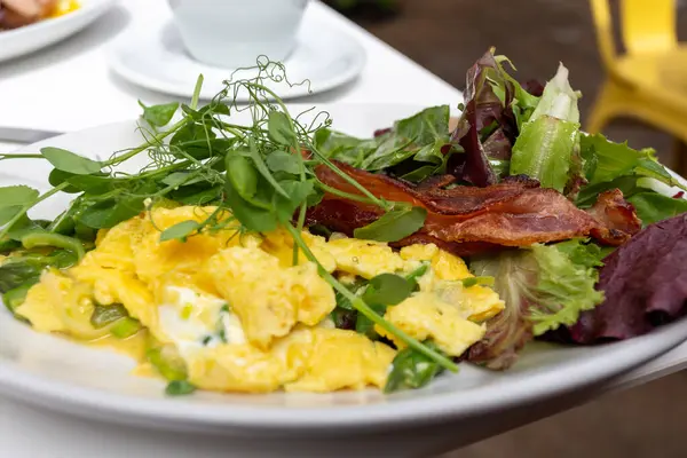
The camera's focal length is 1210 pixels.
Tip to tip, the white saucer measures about 0.140 m.
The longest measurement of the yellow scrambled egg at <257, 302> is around 0.156 m.
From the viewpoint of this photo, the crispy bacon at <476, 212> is 0.448 m away.
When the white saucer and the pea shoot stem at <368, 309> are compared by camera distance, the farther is the white saucer.
